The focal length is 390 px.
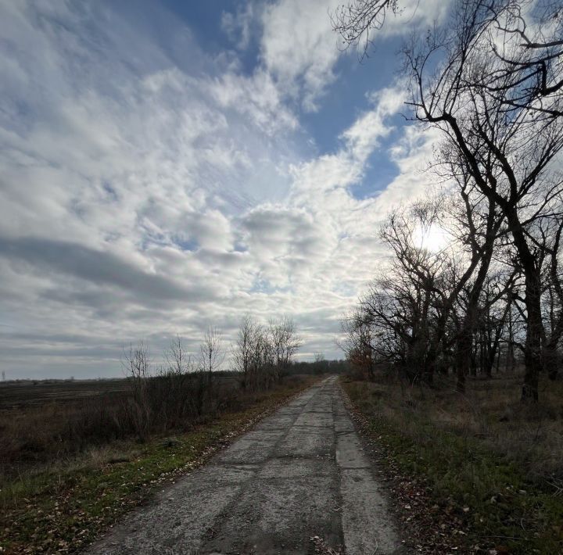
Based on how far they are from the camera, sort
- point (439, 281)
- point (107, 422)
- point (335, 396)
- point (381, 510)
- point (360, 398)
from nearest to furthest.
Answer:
1. point (381, 510)
2. point (107, 422)
3. point (439, 281)
4. point (360, 398)
5. point (335, 396)

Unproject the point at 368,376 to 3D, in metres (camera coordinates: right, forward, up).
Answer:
(10.85, 48.31, -12.31)

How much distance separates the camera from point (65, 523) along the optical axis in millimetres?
5449

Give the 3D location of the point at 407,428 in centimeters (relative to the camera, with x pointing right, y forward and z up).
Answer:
(337, 1042, -406)

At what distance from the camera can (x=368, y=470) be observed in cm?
768

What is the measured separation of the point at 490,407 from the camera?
15.5 metres

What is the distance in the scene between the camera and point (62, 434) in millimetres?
16781

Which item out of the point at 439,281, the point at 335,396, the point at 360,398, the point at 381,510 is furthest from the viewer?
the point at 335,396

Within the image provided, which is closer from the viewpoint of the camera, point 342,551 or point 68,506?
point 342,551

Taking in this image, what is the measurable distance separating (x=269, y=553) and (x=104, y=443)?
11712 millimetres

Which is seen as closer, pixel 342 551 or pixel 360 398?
pixel 342 551

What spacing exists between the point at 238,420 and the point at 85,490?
9207 millimetres

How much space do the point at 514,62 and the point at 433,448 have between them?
273 inches

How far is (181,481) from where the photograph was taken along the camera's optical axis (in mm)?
7328

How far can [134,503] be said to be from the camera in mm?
6195

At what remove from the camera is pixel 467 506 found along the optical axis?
16.9 ft

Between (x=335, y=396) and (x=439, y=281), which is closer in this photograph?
(x=439, y=281)

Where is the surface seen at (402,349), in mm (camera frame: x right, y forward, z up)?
(7158, 23000, -4239)

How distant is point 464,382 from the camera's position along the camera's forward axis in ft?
60.6

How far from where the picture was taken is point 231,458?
911cm

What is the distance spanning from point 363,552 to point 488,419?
9.75m

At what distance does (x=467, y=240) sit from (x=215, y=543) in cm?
1177

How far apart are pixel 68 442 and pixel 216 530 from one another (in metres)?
13.7
